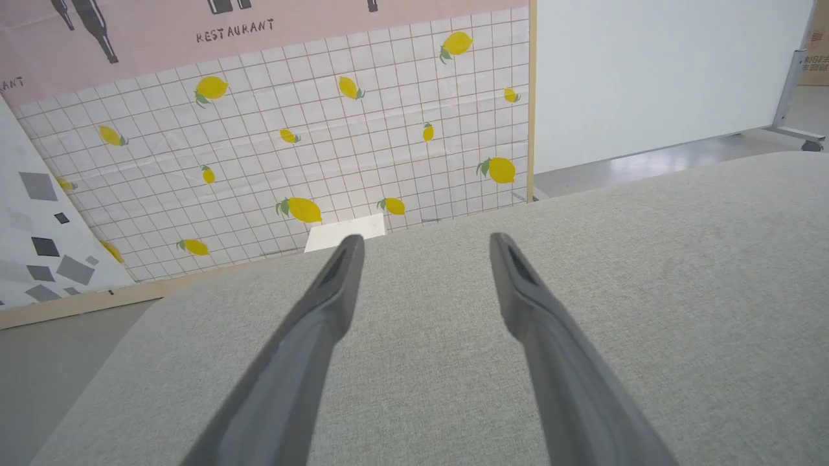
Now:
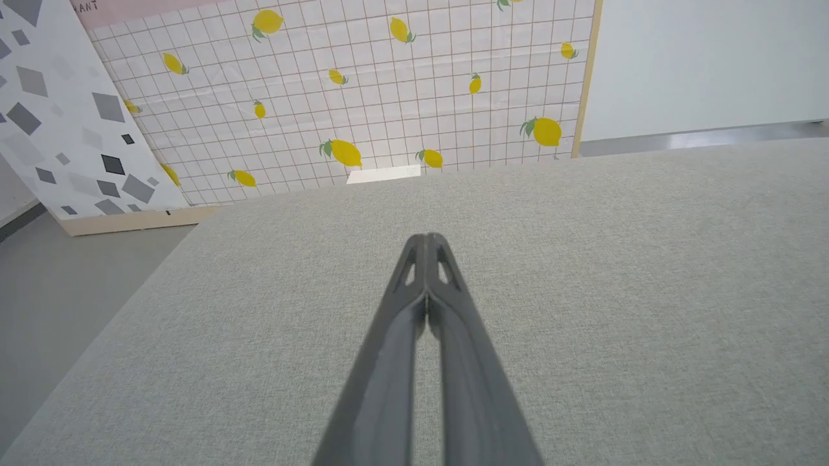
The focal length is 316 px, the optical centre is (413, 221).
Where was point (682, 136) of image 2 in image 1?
[626, 159]
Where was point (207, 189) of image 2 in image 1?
[155, 262]
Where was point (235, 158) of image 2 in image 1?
[184, 227]
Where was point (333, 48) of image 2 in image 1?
[282, 108]
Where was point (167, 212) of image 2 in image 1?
[110, 292]
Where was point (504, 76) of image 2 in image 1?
[455, 122]
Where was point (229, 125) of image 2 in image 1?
[176, 193]
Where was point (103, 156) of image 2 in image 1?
[34, 239]
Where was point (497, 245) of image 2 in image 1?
[470, 314]
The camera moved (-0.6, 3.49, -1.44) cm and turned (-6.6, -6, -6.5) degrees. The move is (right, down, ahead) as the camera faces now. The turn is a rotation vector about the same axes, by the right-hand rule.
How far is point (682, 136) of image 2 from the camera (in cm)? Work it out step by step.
In image 1: (626, 159)
Lens distortion: too large to triangulate
Estimated depth ≈ 111.0 cm
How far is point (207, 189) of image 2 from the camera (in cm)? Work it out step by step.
In image 1: (155, 262)
Lens distortion: small
Corrected for the turn = (155, 262) rotated by (6.6, 6, 6.5) degrees = (206, 198)
Disparity in y = 198 - 189 = 9 px, too small to triangulate
Estimated depth ≈ 103.5 cm
